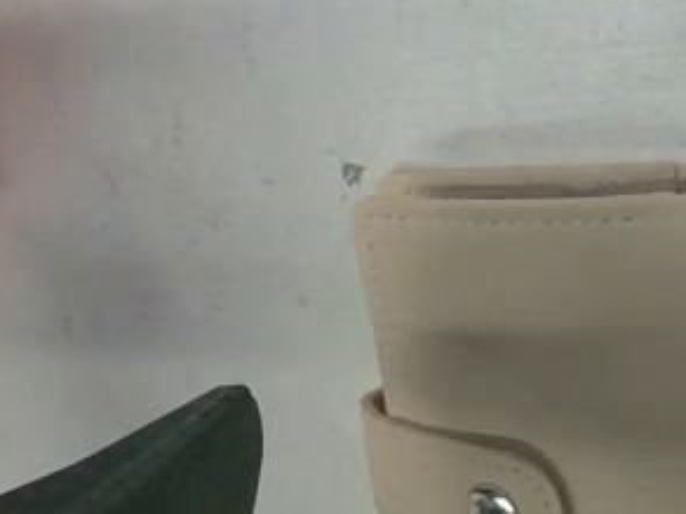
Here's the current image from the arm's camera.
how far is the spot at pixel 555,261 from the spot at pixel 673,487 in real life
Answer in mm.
41 mm
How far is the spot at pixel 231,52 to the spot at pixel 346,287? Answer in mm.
51 mm
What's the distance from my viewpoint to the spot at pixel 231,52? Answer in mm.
209 mm
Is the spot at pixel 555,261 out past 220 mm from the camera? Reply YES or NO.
NO
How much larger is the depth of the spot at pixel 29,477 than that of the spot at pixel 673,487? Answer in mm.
131 mm
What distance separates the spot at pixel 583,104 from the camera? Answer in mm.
170 mm
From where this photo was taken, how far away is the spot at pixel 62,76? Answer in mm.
236 mm
